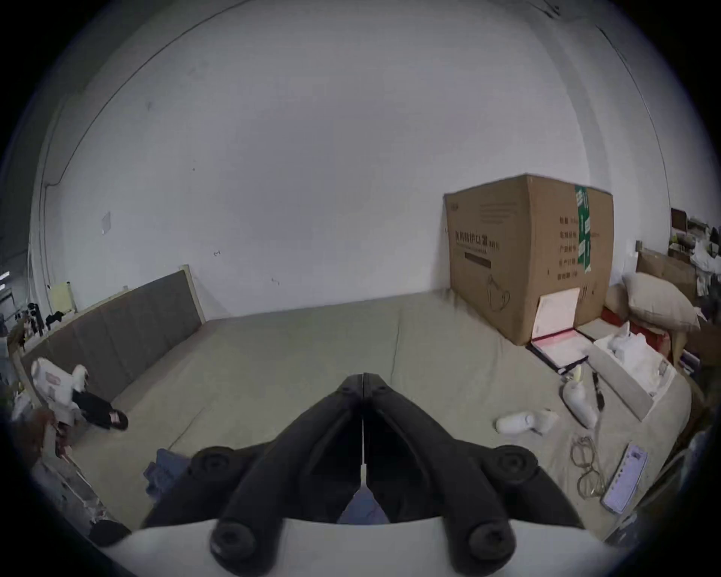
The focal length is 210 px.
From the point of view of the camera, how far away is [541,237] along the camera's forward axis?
424 millimetres

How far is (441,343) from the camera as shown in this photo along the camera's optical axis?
2.049 ft

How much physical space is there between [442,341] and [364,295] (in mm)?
552

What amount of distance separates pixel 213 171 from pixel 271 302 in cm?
83.9

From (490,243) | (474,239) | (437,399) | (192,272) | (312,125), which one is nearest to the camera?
(437,399)

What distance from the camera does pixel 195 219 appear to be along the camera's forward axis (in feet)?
3.181

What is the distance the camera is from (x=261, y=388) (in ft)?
1.703

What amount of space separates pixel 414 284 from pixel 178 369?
117.3cm

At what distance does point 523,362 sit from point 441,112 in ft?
3.843

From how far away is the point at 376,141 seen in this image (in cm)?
87.9

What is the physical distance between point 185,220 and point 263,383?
3.690ft

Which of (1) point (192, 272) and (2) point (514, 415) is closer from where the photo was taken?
(2) point (514, 415)

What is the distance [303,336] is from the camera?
79.9 cm

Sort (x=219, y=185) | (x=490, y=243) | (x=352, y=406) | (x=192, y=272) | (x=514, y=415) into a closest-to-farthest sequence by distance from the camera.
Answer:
(x=352, y=406), (x=514, y=415), (x=490, y=243), (x=219, y=185), (x=192, y=272)

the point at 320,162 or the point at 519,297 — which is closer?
the point at 519,297

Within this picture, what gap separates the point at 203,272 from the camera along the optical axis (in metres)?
1.067

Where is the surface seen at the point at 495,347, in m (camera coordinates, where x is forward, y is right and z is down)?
(0.543, 0.406, 0.175)

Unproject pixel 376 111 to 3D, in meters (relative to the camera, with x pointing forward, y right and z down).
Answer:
(0.824, 0.082, -0.886)

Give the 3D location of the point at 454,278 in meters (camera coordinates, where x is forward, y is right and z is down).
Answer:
(1.020, 0.482, -0.051)

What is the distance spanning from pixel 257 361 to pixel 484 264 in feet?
2.901

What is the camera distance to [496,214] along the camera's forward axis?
0.566 meters

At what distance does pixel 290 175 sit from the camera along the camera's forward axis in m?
0.927

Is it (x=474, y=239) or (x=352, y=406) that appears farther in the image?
(x=474, y=239)
